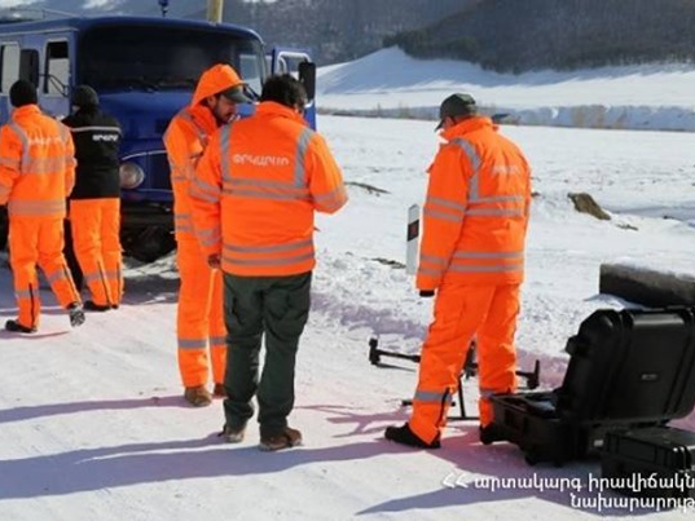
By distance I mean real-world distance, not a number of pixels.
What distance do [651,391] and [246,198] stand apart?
85.9 inches

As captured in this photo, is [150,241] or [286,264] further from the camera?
[150,241]

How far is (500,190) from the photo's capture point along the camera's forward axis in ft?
18.3

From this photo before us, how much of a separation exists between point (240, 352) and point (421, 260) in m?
1.01

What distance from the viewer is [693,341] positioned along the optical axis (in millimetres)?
5476

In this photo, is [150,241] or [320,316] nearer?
[320,316]

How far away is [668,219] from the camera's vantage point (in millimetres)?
19494

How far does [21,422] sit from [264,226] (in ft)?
6.04

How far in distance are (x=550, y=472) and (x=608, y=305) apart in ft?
12.3

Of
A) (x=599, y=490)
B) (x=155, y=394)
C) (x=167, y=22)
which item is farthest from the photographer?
(x=167, y=22)

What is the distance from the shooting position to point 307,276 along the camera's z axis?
219 inches

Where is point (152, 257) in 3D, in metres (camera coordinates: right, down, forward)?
(-2.05, -0.03, 11.86)

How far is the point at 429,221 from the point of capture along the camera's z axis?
5.57 meters

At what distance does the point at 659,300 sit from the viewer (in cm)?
888

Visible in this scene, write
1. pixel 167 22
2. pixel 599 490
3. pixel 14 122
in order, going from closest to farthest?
1. pixel 599 490
2. pixel 14 122
3. pixel 167 22

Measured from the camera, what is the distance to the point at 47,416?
6.23 m

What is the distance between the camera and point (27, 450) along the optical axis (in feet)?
18.5

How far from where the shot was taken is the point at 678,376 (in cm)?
556

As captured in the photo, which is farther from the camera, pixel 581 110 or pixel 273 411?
pixel 581 110

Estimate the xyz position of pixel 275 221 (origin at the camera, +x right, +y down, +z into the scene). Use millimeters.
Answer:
(-349, -187, 5453)

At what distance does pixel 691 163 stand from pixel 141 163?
24.0 meters

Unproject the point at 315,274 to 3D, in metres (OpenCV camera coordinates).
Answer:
(-0.30, 0.13, 10.65)

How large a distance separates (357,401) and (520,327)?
1.87 meters
